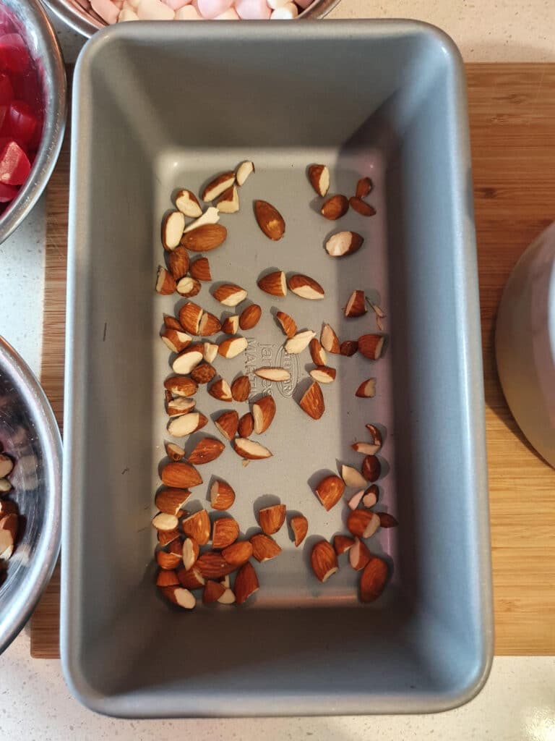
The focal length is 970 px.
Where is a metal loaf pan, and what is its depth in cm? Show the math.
Location: (419, 374)
Endpoints: (269, 27), (284, 711)
Size in the image = sqrt((284 - 269)**2 + (711 - 27)**2) = 684 px
True size ~ 26.4 cm
Depth = focal length * true size / size in the image = 970 * 26.4 / 684 = 37.4 cm
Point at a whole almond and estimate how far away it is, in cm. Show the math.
Location: (205, 238)
Endpoints: (181, 243), (226, 232)
Size in the image = sqrt((226 - 181)**2 + (243 - 232)**2) = 46 px
True size ~ 1.9 cm
Depth = focal length * true size / size in the image = 970 * 1.9 / 46 = 40.1 cm
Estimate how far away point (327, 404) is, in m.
0.402
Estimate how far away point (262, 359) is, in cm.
40.5
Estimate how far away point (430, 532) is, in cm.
37.3
